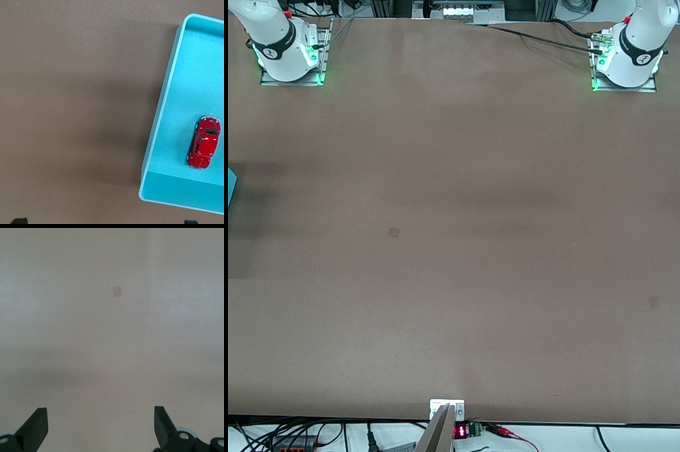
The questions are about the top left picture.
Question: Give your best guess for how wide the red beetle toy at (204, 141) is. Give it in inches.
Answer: Around 1.8 in, I'd say.

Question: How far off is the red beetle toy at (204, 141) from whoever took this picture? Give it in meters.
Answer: I'd say 0.507 m.

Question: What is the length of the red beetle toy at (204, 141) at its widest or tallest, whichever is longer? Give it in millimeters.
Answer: Roughly 105 mm.

